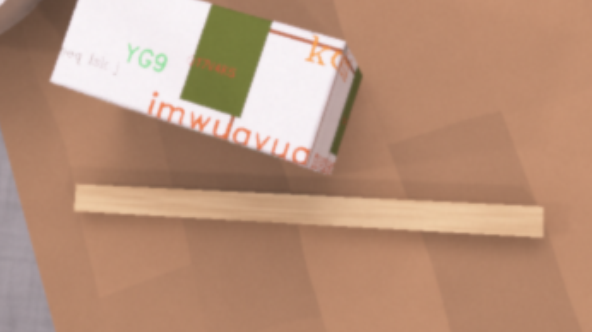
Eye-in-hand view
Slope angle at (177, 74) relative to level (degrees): 0
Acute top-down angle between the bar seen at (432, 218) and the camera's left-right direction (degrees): 3
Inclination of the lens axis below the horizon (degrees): 79
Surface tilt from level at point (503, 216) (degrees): 0
